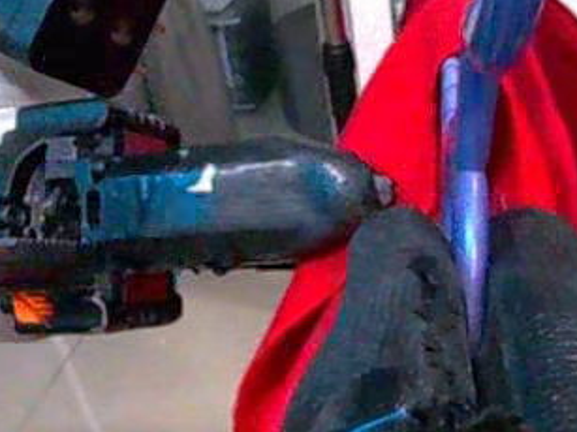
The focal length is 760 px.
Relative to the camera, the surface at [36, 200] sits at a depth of 201 mm.
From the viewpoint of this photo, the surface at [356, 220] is 167 mm away.
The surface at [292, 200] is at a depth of 170 mm.
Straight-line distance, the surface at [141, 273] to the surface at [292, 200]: 53 mm.
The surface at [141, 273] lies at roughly 201 mm from the camera.
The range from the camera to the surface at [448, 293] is 71 mm.
